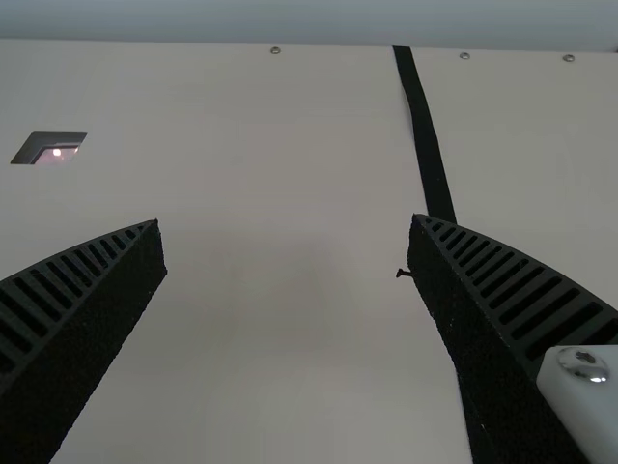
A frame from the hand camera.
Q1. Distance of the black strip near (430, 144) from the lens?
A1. 15.8 inches

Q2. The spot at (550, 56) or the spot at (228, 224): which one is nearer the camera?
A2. the spot at (228, 224)

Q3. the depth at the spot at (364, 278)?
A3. 12.0 inches

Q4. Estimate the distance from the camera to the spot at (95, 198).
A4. 14.1 inches

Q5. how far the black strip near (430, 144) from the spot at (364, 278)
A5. 7.2 inches

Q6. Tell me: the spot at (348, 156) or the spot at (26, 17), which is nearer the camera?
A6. the spot at (348, 156)

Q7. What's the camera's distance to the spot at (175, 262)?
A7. 12.4 inches

